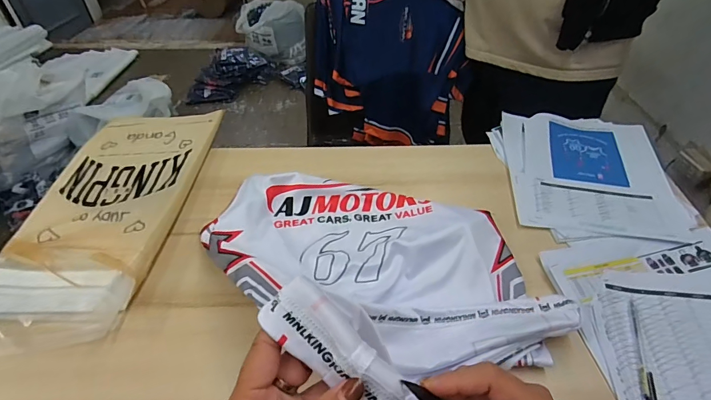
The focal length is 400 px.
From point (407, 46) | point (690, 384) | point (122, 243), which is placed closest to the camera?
point (690, 384)

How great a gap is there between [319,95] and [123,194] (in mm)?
652

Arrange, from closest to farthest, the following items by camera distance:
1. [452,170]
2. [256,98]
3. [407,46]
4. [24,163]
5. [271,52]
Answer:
[452,170] → [407,46] → [24,163] → [256,98] → [271,52]

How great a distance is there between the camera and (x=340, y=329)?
0.23 m

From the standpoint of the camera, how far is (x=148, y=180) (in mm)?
640

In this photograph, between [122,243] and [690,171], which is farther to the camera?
[690,171]

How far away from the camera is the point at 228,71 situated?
236.6cm

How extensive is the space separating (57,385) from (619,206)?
79.0cm

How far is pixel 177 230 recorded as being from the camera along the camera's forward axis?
607 millimetres

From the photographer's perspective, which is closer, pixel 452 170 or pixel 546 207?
pixel 546 207

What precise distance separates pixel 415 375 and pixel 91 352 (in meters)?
0.38

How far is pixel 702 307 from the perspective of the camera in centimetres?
49.3

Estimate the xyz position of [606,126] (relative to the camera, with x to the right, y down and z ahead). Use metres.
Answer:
(0.485, -0.142, 0.748)

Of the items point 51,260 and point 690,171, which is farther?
point 690,171

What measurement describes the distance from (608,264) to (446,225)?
229mm

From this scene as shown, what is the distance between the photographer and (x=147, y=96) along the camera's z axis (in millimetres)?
1870

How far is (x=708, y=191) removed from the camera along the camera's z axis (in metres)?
1.26

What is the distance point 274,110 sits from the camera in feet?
7.24

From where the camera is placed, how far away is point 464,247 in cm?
54.1

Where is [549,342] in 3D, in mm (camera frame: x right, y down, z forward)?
(240, 175, 484)

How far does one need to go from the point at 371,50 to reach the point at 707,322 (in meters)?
0.89

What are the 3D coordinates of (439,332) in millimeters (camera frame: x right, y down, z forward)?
(99, 155, 463)

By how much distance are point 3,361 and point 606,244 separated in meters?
0.79
